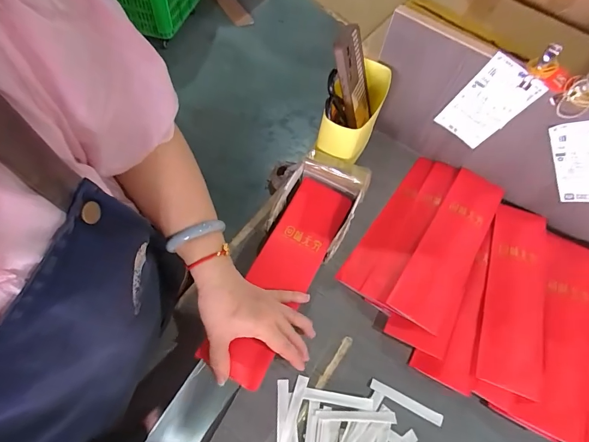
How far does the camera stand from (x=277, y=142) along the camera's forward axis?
4.634ft

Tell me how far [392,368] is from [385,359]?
1.3cm

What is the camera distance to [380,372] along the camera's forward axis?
1.445 ft

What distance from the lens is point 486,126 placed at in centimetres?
50.8

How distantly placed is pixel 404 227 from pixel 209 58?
170.9cm

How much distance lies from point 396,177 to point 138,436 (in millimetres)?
494

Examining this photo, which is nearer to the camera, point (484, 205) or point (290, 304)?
point (290, 304)

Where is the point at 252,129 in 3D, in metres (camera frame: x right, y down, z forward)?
(-0.176, -0.383, 1.471)

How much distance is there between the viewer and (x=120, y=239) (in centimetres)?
27.3

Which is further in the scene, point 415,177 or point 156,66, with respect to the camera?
point 415,177

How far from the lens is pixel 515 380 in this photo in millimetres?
429

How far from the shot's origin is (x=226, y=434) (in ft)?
1.308

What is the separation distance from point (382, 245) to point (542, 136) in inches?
10.03

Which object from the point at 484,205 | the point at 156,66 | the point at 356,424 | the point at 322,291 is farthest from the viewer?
the point at 484,205

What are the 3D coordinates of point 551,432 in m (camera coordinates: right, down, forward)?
(0.293, 0.241, 0.402)

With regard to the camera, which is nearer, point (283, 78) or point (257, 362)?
point (257, 362)

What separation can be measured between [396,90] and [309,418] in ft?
1.575

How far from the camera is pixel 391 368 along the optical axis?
44.3 centimetres

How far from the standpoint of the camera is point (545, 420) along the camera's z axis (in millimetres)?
407

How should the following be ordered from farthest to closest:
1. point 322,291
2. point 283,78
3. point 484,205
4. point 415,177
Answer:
point 283,78 → point 415,177 → point 484,205 → point 322,291

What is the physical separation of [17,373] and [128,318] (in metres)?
0.083

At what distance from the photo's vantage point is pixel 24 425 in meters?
0.231

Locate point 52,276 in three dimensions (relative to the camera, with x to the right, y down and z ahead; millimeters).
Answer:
(-149, 34, 216)
